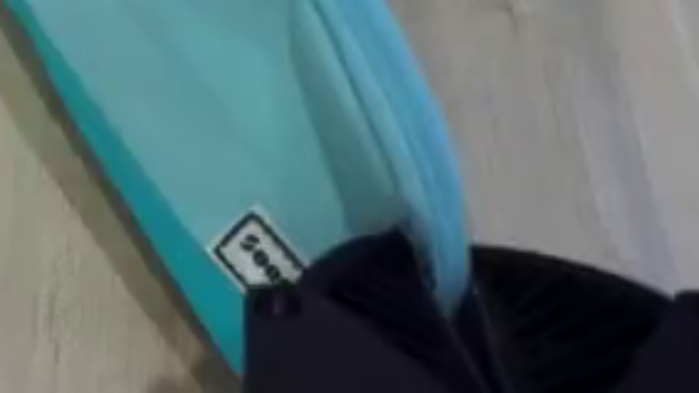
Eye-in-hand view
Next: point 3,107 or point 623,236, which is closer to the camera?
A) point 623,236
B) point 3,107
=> B) point 3,107
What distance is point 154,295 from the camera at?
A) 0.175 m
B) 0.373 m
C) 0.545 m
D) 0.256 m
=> D) 0.256 m
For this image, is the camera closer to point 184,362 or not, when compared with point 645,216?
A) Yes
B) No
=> A) Yes
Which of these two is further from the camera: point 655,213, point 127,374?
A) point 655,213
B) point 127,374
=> A) point 655,213
